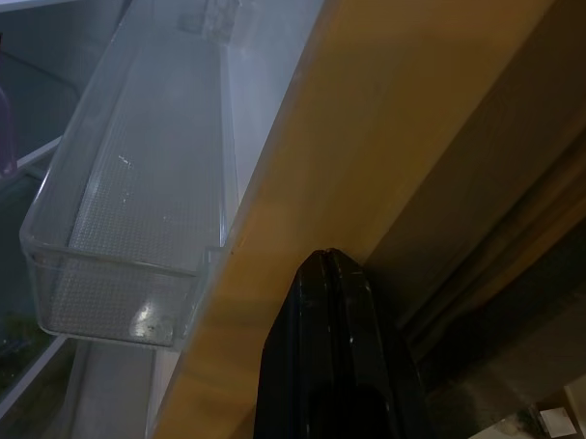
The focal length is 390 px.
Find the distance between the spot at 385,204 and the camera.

0.093 m

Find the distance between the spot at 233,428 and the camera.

0.147 m

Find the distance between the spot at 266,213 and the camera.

0.095 m

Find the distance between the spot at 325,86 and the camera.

0.080 m

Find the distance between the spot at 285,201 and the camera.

0.095 m

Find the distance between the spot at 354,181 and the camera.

0.092 m

